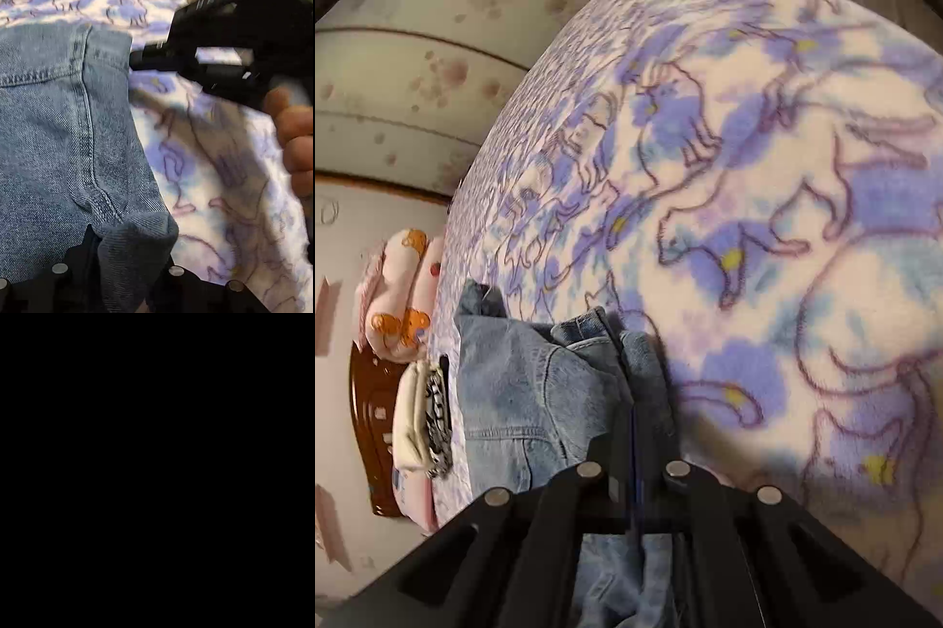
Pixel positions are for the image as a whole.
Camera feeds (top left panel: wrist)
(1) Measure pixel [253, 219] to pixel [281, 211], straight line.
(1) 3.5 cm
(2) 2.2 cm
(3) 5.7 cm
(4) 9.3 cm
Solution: (3) 5.7 cm
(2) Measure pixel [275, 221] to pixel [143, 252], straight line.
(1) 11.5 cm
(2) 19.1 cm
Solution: (2) 19.1 cm
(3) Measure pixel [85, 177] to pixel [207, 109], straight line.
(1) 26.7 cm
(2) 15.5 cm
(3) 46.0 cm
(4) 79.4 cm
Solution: (2) 15.5 cm
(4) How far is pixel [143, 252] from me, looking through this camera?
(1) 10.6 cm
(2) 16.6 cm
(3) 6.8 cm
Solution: (3) 6.8 cm
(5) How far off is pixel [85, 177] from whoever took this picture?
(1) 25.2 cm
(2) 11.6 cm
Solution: (2) 11.6 cm
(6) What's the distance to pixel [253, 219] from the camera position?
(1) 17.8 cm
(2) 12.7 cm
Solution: (1) 17.8 cm
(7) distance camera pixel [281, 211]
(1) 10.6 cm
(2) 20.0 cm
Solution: (2) 20.0 cm
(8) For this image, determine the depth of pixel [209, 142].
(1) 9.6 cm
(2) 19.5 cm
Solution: (2) 19.5 cm
